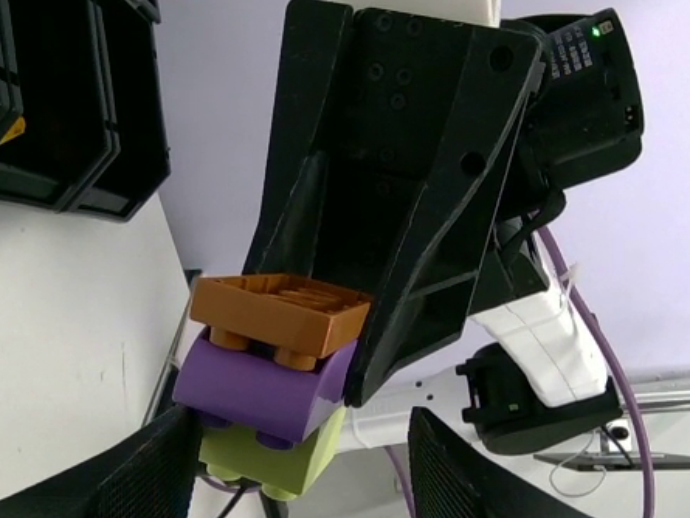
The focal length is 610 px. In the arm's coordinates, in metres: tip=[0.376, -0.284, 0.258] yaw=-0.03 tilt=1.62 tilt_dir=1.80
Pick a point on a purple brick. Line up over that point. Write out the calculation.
Purple brick: at (253, 388)
Going straight down, the gripper lands at: (301, 414)
Offset right in the image ≈ -0.021 m
Offset up in the image ≈ -0.014 m (as if seen from straight overhead; perspective puts the point's pixel above the landing spot)
Image right, in the arm's axes = (cos(yaw), sin(yaw)) = (cos(-0.03), sin(-0.03)) = (1.000, -0.030)
Image up, in the arm's axes = (-sin(yaw), cos(yaw)) = (0.030, 1.000)
Move = offset right × image right + offset up × image up = -0.021 × (1.000, -0.030) + (-0.014) × (0.030, 1.000) = (-0.021, -0.013) m
Target = tip + move = (0.376, -0.284) + (-0.021, -0.013) = (0.355, -0.297) m
Distance to move = √((-0.021)² + (-0.013)²) = 0.025 m
Lined up before moving (within 0.02 m)? 0.025 ≥ 0.02, so no
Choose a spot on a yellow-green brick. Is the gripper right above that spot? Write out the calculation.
Yellow-green brick: at (265, 455)
Going straight down, the gripper lands at: (301, 414)
Offset right in the image ≈ 0.000 m
Offset up in the image ≈ -0.013 m
Image right, in the arm's axes = (cos(yaw), sin(yaw)) = (cos(-0.03), sin(-0.03)) = (1.000, -0.030)
Image up, in the arm's axes = (-sin(yaw), cos(yaw)) = (0.030, 1.000)
Move = offset right × image right + offset up × image up = 0.000 × (1.000, -0.030) + (-0.013) × (0.030, 1.000) = (0.000, -0.013) m
Target = tip + move = (0.376, -0.284) + (0.000, -0.013) = (0.376, -0.297) m
Distance to move = √(0.000² + (-0.013)²) = 0.013 m
Lined up (within 0.02 m)? 0.013 < 0.02, so yes
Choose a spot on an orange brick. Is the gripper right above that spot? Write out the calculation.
Orange brick: at (278, 314)
Going straight down, the gripper lands at: (301, 414)
Offset right in the image ≈ -0.033 m
Offset up in the image ≈ -0.006 m (as if seen from straight overhead; perspective puts the point's pixel above the landing spot)
Image right, in the arm's axes = (cos(yaw), sin(yaw)) = (cos(-0.03), sin(-0.03)) = (1.000, -0.030)
Image up, in the arm's axes = (-sin(yaw), cos(yaw)) = (0.030, 1.000)
Move = offset right × image right + offset up × image up = -0.033 × (1.000, -0.030) + (-0.006) × (0.030, 1.000) = (-0.033, -0.005) m
Target = tip + move = (0.376, -0.284) + (-0.033, -0.005) = (0.343, -0.289) m
Distance to move = √((-0.033)² + (-0.005)²) = 0.033 m
Lined up (within 0.02 m)? 0.033 ≥ 0.02, so no
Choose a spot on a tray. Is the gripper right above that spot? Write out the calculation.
Tray: at (64, 106)
Going straight down, the gripper lands at: (301, 414)
Offset right in the image ≈ -0.020 m
Offset up in the image ≈ 0.337 m
Image right, in the arm's axes = (cos(yaw), sin(yaw)) = (cos(-0.03), sin(-0.03)) = (1.000, -0.030)
Image up, in the arm's axes = (-sin(yaw), cos(yaw)) = (0.030, 1.000)
Move = offset right × image right + offset up × image up = -0.020 × (1.000, -0.030) + 0.337 × (0.030, 1.000) = (-0.010, 0.338) m
Target = tip + move = (0.376, -0.284) + (-0.010, 0.338) = (0.366, 0.054) m
Distance to move = √((-0.010)² + 0.338²) = 0.338 m
Lined up (within 0.02 m)? 0.338 ≥ 0.02, so no
